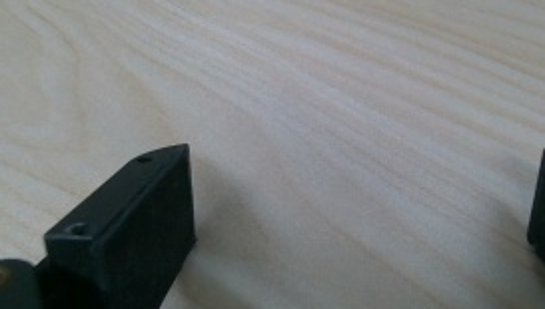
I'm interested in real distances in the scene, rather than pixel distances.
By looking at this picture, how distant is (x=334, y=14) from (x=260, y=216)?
6.8 centimetres

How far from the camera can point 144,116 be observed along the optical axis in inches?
4.78

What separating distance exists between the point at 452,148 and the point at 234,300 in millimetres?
65

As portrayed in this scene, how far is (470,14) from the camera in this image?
0.421ft

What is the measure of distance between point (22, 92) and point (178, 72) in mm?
43

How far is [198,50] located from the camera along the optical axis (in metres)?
0.131

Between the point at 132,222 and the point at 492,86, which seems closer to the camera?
the point at 132,222

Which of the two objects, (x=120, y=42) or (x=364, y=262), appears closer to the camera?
(x=364, y=262)

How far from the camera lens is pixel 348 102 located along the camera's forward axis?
0.118 meters

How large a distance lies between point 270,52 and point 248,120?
0.024 metres

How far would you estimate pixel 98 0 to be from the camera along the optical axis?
14.4cm

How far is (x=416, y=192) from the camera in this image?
0.341 feet

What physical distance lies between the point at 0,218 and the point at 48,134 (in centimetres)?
2.4

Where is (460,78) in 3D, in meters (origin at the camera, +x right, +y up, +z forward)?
(0.053, 0.022, 0.118)

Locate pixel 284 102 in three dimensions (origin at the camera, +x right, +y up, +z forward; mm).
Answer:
(4, 14, 119)

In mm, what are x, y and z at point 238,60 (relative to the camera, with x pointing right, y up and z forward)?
(-10, 27, 128)

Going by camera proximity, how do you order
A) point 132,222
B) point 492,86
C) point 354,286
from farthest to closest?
point 492,86 → point 354,286 → point 132,222

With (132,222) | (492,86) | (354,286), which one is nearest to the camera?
(132,222)

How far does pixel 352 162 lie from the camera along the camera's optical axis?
109 mm

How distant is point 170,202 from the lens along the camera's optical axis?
0.080 meters

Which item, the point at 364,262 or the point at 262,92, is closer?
the point at 364,262

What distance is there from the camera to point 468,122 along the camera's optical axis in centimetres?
11.1

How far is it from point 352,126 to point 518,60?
54mm
